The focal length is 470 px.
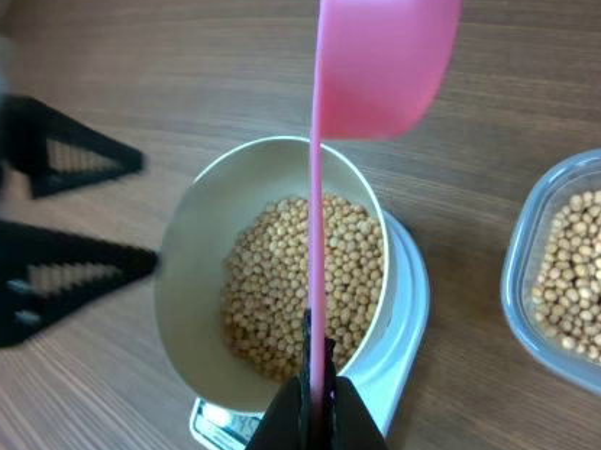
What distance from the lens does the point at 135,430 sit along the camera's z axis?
427 mm

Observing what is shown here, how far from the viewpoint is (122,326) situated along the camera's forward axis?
18.49 inches

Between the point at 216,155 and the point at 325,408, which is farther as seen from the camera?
the point at 216,155

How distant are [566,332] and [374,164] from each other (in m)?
0.189

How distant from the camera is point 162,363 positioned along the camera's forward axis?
43.1 cm

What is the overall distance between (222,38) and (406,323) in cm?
37.6

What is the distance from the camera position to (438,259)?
1.078ft

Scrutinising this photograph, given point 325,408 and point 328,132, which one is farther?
point 328,132

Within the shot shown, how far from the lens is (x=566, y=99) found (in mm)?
313

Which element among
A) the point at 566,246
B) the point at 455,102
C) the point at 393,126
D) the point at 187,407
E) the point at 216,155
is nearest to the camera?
the point at 393,126

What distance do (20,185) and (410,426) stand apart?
0.586 metres

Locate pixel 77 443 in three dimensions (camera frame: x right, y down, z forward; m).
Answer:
(-0.216, 0.212, 0.459)

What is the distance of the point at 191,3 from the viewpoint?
558mm

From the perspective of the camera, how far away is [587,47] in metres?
0.315

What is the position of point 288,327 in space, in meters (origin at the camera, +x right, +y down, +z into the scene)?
(-0.007, 0.068, 0.313)

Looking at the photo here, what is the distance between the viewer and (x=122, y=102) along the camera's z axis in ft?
1.880

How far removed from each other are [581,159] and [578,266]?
0.060 meters

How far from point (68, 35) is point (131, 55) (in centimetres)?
16.6

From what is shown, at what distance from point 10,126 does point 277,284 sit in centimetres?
18.5

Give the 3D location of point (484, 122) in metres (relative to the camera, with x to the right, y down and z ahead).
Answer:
(0.135, -0.075, 0.339)

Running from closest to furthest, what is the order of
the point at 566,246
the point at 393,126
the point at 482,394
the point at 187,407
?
the point at 393,126 → the point at 566,246 → the point at 482,394 → the point at 187,407

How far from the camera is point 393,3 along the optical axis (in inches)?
3.81
